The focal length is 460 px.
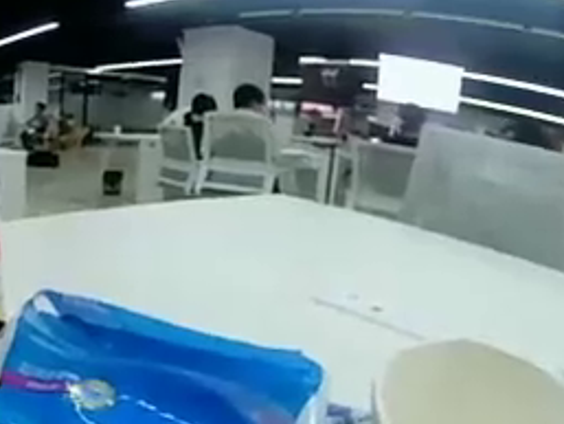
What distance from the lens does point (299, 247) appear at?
2.272ft

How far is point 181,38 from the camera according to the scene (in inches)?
193.45

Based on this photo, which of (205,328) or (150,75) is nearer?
(205,328)

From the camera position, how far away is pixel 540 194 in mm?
1001

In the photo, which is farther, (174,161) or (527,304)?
(174,161)

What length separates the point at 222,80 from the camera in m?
4.775

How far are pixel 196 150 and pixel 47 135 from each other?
7.606 feet

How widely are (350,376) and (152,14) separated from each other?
5.086m

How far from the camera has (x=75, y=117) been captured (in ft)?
15.359

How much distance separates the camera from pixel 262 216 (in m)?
0.895

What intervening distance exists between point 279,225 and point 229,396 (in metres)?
0.664

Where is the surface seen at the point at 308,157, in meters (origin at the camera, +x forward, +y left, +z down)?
(3.469, -0.202, -0.406)

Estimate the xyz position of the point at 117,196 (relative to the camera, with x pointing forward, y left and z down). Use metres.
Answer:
(4.163, 1.504, -0.167)

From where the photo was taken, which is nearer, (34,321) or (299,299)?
(34,321)

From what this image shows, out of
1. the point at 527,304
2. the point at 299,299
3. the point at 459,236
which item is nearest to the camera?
the point at 299,299

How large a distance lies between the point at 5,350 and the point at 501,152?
3.760 ft

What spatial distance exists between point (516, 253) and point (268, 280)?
0.761 meters

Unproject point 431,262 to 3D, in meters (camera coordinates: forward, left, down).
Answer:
(0.749, -0.249, 0.075)

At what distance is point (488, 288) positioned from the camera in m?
0.652

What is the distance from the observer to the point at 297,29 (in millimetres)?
4857

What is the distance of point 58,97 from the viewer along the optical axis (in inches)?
180.92

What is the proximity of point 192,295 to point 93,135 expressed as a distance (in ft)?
15.422

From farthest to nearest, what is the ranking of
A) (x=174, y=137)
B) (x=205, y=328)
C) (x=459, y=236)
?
(x=174, y=137) > (x=459, y=236) > (x=205, y=328)
